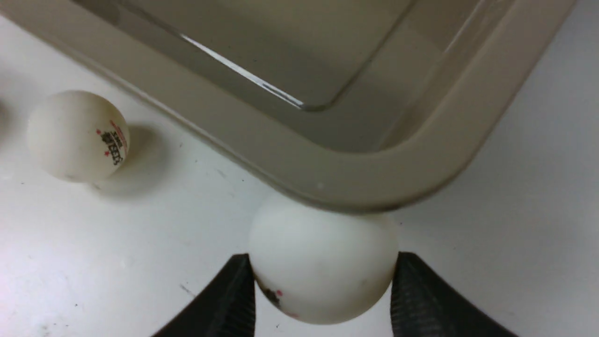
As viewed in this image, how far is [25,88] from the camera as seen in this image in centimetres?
22.0

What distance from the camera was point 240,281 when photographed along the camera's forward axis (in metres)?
0.100

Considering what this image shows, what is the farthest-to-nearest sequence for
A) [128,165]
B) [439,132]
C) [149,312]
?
[128,165], [149,312], [439,132]

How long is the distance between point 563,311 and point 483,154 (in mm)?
76

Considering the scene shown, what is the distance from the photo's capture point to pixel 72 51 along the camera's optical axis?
0.115 meters

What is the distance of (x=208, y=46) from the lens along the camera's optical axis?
22.5cm

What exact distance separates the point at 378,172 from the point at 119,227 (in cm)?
14.0

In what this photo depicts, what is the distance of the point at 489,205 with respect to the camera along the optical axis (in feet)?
0.643

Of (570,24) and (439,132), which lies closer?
(439,132)

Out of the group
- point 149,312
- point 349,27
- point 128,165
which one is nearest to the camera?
point 149,312

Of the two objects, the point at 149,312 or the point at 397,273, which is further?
the point at 149,312

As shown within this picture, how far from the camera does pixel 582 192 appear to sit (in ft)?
0.649

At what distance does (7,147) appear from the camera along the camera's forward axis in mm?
208

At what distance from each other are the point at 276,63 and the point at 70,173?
0.110 m

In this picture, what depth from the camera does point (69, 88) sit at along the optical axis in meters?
0.220

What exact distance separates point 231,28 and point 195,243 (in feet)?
0.384

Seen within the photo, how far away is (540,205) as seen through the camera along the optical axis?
19.6 centimetres

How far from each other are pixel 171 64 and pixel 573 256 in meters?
0.182

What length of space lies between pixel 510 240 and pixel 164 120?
0.567ft

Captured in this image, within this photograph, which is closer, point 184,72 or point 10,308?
point 184,72

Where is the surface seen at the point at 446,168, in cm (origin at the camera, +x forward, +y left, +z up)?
(10.1, -3.3, 0.2)

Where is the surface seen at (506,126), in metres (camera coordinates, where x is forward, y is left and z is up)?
(0.211, -0.098, 0.025)

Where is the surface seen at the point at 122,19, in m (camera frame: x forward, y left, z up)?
(0.233, 0.102, 0.085)
